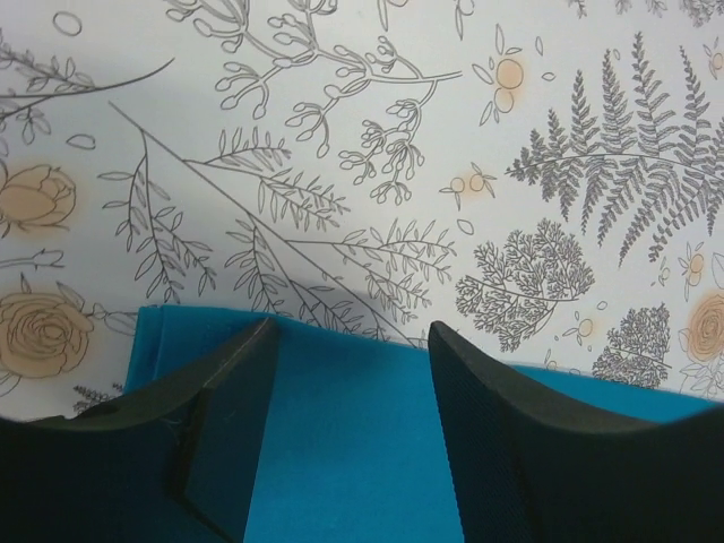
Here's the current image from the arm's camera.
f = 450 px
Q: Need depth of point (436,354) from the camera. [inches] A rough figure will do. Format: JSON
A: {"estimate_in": 5}
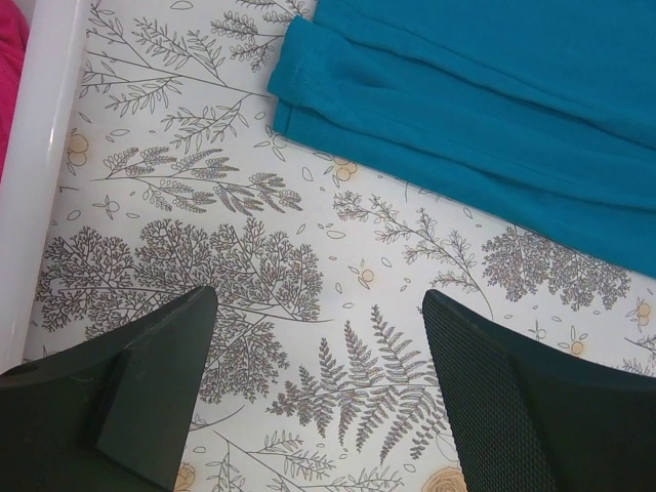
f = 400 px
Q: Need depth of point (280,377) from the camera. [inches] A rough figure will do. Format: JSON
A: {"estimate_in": 9}
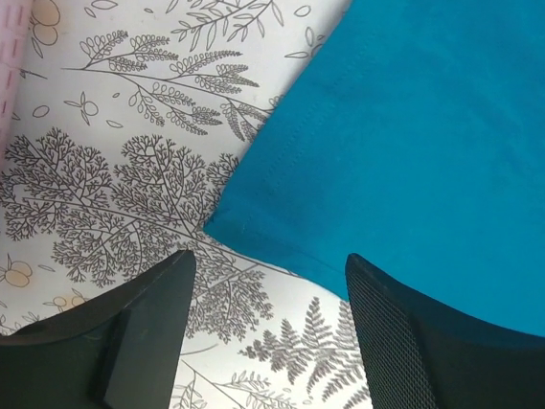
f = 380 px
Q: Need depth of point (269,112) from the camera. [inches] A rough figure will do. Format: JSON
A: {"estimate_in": 6}
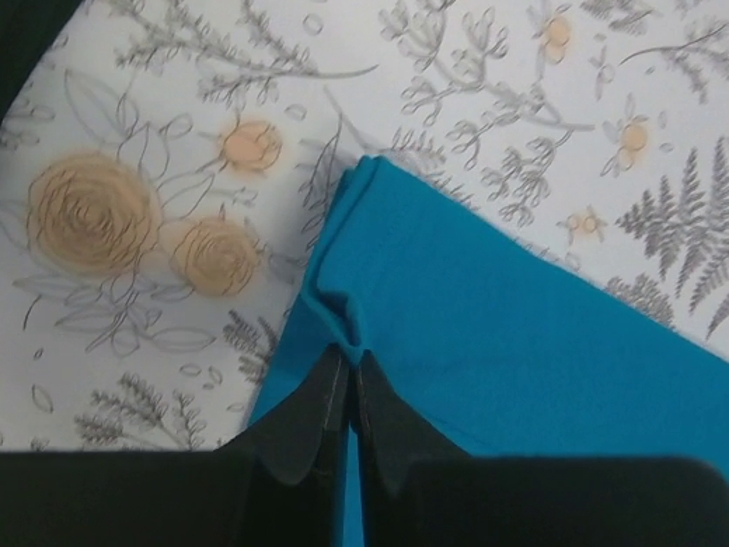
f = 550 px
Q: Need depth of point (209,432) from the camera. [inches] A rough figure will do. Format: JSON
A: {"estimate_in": 8}
